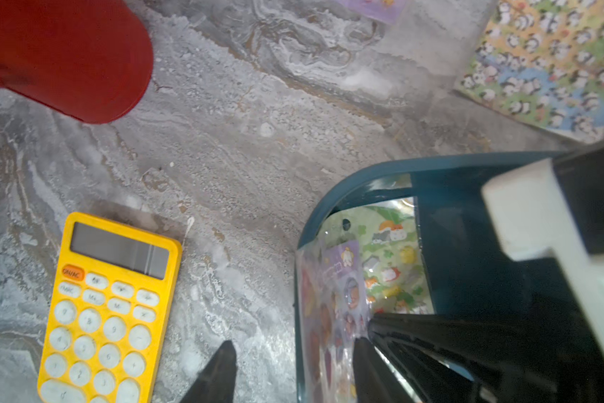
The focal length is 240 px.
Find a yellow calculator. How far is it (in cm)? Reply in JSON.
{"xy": [119, 264], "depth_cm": 16.9}
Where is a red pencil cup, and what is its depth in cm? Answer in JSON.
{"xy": [64, 49], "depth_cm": 12.9}
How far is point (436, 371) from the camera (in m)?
0.128
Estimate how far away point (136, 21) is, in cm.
17.2
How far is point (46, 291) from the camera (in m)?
0.186
